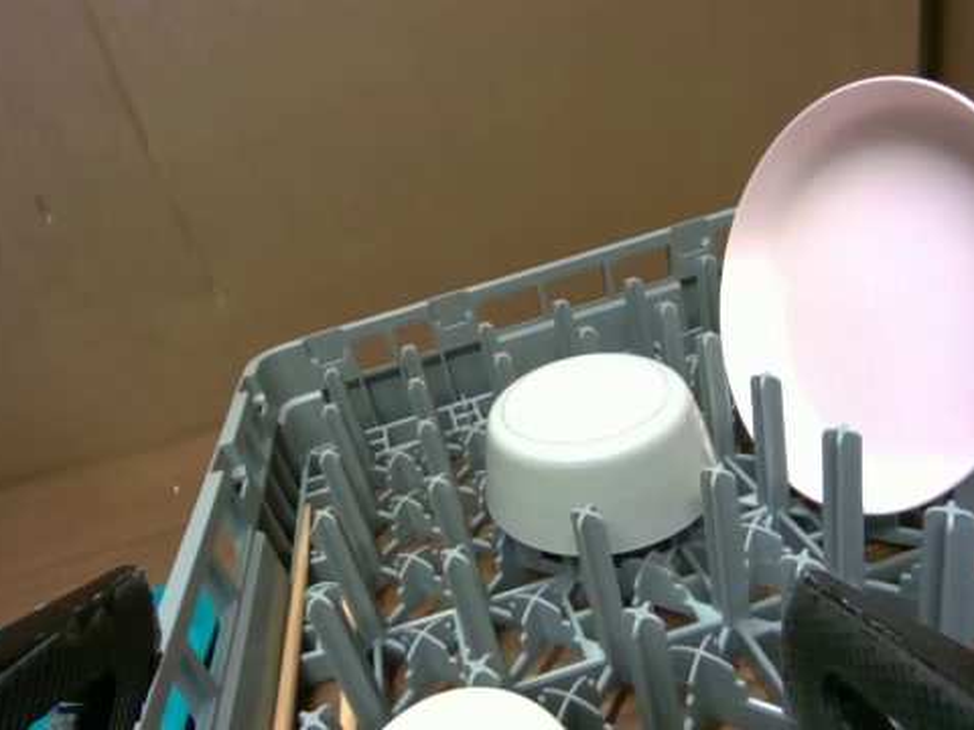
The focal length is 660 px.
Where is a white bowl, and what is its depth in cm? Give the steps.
Pixel: (597, 432)
Edges: (488, 454), (713, 454)
Apparent span = 713 - 488 = 225 px
Physical span ≈ 10.1 cm
Depth = focal length · physical span / apparent span = 660 · 10.1 / 225 = 29.6 cm
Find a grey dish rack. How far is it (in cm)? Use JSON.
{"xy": [354, 445], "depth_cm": 46.4}
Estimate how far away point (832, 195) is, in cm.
31.8
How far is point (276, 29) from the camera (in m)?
0.500
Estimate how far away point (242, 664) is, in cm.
27.6
